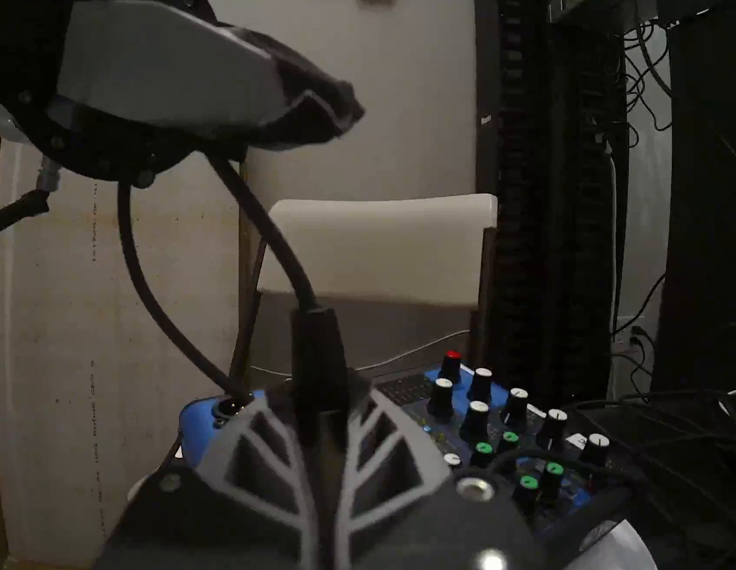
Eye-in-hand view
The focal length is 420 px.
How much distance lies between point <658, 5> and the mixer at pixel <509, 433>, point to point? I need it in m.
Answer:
~0.563 m
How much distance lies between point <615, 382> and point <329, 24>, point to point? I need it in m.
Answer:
~1.255 m
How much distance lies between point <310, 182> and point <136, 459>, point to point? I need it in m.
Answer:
~0.785 m
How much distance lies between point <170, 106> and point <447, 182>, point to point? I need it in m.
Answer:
~1.091 m
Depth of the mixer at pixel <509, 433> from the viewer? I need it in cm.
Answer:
~20.3 cm
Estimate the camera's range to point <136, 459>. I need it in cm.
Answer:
~86.2 cm
